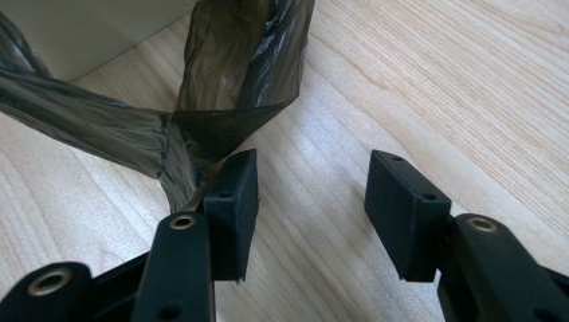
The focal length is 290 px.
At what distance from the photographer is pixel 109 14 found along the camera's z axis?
12.0 centimetres

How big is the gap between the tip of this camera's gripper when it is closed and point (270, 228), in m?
0.02

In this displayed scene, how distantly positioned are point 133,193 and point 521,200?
5.90 inches

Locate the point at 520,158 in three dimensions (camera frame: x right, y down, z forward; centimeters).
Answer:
(9.7, -0.1, 11.9)

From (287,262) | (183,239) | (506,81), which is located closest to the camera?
(183,239)

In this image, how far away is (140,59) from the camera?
0.13 meters

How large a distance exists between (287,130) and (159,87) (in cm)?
6.1

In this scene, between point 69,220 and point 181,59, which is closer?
point 69,220

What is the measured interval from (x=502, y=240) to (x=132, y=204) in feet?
0.37

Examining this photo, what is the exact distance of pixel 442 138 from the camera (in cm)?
12.2

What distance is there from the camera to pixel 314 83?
0.13 m

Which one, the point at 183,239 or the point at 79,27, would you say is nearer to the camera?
the point at 183,239

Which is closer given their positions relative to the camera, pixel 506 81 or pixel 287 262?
pixel 287 262

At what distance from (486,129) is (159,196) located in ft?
0.45

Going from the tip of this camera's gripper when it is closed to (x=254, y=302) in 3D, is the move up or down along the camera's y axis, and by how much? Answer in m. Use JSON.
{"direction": "down", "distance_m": 0.041}

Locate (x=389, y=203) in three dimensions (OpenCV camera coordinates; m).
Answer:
(0.029, 0.012, 0.080)

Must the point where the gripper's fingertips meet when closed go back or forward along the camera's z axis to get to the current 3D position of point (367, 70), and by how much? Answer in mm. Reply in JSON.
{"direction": "forward", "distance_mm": 22}

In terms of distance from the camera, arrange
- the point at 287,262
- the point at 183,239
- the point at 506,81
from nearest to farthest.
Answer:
the point at 183,239 → the point at 287,262 → the point at 506,81

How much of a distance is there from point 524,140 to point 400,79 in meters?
0.06

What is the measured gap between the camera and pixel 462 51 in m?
0.14

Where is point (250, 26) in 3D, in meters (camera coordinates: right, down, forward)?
(-0.012, -0.049, 0.105)

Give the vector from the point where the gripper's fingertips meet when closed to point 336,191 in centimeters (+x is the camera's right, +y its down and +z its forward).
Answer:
(1.1, 0.5, 0.1)

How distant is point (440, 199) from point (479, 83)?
0.10m

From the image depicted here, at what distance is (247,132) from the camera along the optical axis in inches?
3.74

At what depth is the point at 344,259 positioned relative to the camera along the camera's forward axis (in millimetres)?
104

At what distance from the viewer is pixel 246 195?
0.256 ft

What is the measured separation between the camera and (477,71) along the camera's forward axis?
5.32 inches
